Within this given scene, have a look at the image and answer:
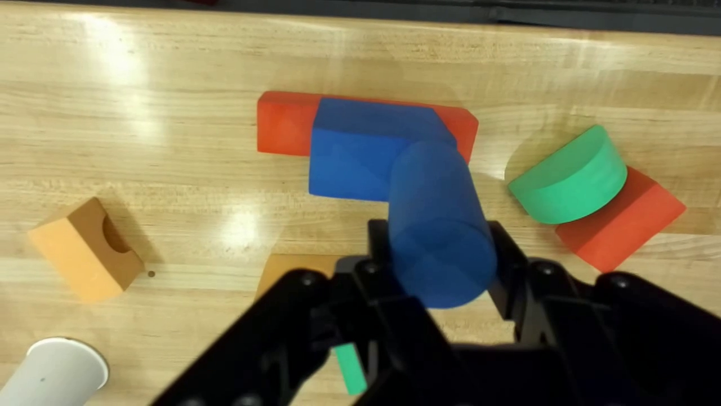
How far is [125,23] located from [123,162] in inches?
4.12

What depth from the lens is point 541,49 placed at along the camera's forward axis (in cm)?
29.2

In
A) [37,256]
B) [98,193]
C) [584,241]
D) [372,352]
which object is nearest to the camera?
[372,352]

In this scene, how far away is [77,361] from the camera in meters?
0.400

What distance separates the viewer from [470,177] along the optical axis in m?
0.174

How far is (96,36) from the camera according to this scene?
29.1 centimetres

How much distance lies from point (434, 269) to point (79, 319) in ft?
1.330

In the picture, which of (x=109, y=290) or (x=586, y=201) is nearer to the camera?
(x=586, y=201)

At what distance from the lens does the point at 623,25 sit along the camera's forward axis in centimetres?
120.3

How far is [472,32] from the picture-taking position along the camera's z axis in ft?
0.945

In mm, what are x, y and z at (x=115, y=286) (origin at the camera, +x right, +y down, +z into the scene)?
(-199, 68, 335)

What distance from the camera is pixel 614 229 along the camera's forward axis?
310 millimetres

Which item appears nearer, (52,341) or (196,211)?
(196,211)

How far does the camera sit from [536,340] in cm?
10.5

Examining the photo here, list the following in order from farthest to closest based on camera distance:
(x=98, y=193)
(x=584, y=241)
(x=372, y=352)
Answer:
(x=98, y=193) → (x=584, y=241) → (x=372, y=352)

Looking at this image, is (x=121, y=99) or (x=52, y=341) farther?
(x=52, y=341)

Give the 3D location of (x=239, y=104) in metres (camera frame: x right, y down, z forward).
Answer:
(-0.091, -0.074, 0.310)

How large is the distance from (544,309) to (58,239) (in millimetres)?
351

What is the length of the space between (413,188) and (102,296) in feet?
0.997

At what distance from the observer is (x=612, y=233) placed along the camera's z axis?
0.311 metres

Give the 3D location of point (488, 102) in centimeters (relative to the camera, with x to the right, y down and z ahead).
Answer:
(9.6, -7.5, 30.9)

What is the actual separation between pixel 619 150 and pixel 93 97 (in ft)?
1.327

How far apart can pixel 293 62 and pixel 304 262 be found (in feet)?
0.539
